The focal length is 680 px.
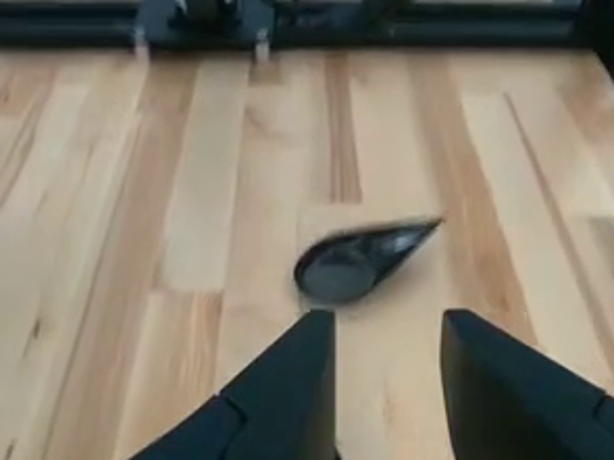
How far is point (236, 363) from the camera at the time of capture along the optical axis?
36.3 centimetres

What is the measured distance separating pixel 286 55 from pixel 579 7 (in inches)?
10.94

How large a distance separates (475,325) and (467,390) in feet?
0.037

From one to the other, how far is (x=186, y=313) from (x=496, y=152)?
10.34 inches

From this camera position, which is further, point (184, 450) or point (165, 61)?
point (165, 61)

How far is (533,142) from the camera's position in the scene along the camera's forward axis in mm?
514

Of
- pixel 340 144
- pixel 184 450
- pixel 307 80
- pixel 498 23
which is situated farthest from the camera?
pixel 498 23

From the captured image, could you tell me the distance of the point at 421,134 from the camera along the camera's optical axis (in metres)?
0.521

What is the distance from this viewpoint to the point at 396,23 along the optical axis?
625 millimetres

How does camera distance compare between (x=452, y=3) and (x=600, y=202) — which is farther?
(x=452, y=3)

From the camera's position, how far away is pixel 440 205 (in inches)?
18.07

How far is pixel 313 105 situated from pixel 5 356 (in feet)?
0.991

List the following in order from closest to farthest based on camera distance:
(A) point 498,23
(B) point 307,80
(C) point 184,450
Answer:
(C) point 184,450, (B) point 307,80, (A) point 498,23

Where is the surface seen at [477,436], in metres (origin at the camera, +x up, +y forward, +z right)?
(-0.027, 0.087, 0.022)

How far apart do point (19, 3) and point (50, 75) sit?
0.122 metres

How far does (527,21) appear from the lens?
25.01 inches

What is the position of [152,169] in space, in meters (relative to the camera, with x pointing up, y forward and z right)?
(0.043, 0.487, -0.110)

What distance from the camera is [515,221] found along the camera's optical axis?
1.463 feet

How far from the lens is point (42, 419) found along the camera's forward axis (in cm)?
33.8

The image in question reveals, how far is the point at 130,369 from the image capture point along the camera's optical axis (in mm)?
360

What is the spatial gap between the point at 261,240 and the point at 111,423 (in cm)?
14.8

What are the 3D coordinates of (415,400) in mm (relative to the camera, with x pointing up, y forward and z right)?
(-87, 344, 56)

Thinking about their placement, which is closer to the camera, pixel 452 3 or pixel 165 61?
pixel 165 61
